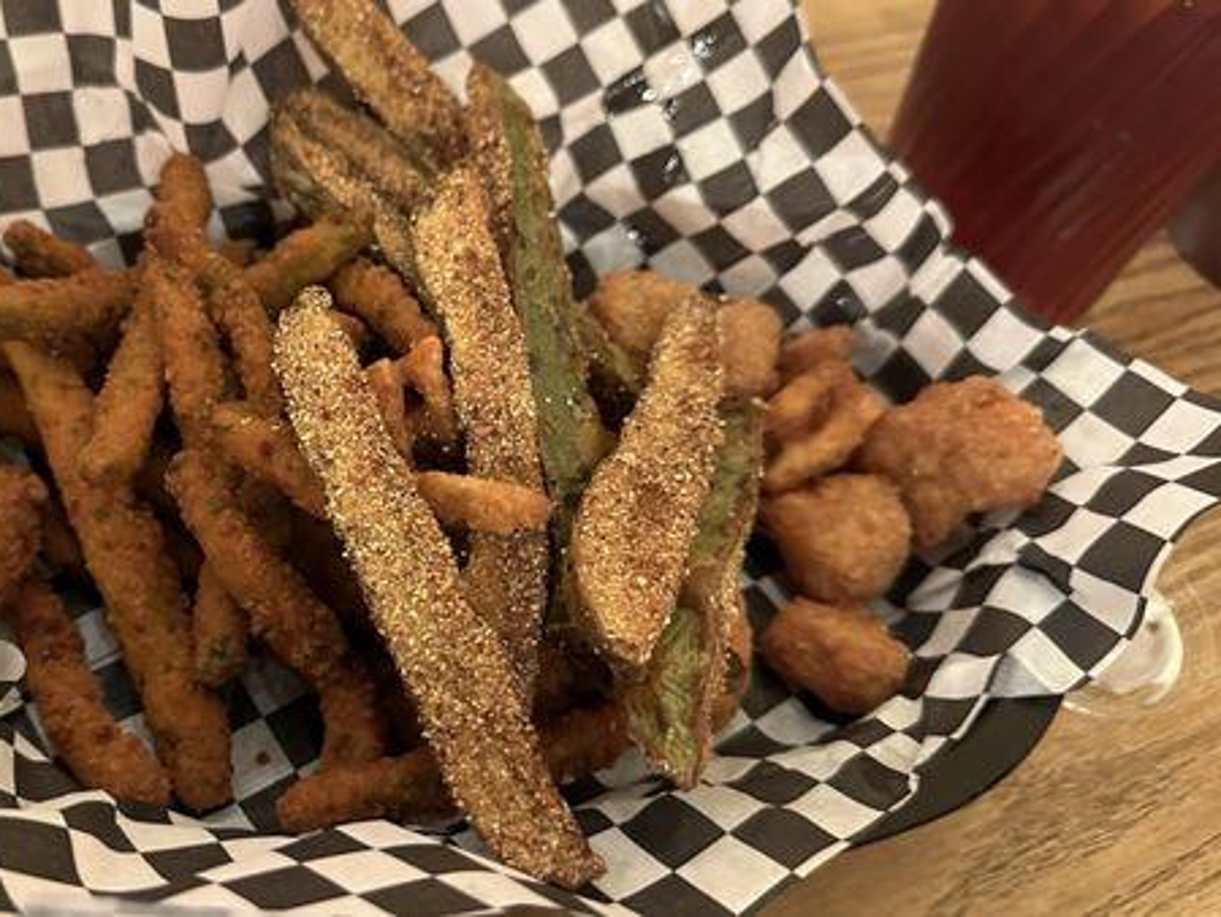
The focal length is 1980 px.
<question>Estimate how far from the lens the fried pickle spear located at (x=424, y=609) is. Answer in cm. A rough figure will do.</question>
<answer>36cm, roughly.</answer>
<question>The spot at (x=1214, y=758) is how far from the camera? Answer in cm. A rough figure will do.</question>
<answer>Roughly 44cm from the viewpoint.</answer>
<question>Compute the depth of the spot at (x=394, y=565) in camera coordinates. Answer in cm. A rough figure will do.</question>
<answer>Depth: 36cm.</answer>
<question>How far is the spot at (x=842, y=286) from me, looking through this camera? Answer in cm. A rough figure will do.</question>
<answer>About 48cm.</answer>
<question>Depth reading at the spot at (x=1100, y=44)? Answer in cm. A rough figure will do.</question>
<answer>Around 47cm.</answer>
